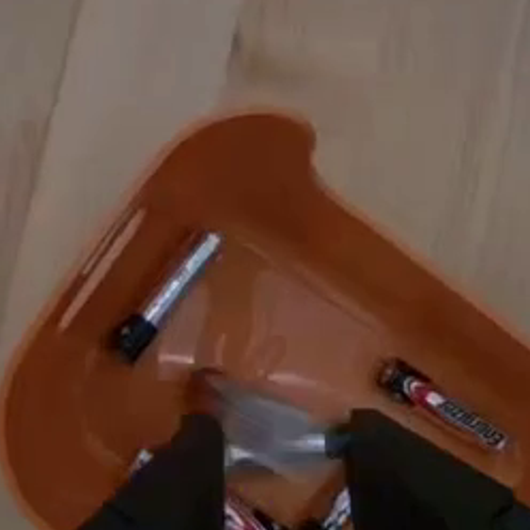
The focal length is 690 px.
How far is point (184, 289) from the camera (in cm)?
19.4
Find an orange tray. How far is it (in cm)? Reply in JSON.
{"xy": [313, 300], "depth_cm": 20.4}
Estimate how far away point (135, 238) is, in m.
0.171
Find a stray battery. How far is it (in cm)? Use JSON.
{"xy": [135, 332], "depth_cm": 18.8}
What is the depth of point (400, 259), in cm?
17.9
